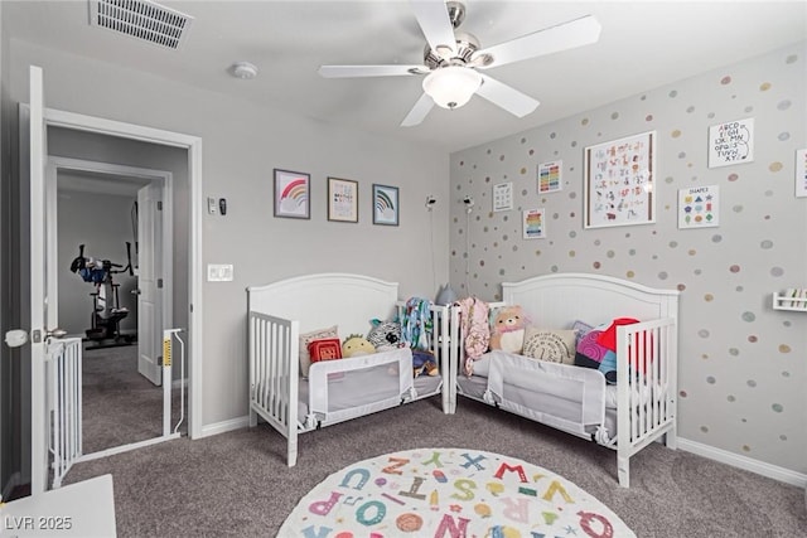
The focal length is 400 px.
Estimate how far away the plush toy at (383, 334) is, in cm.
318.4
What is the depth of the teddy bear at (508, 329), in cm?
295.5
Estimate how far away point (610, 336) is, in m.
2.449
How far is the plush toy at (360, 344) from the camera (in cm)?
292.2
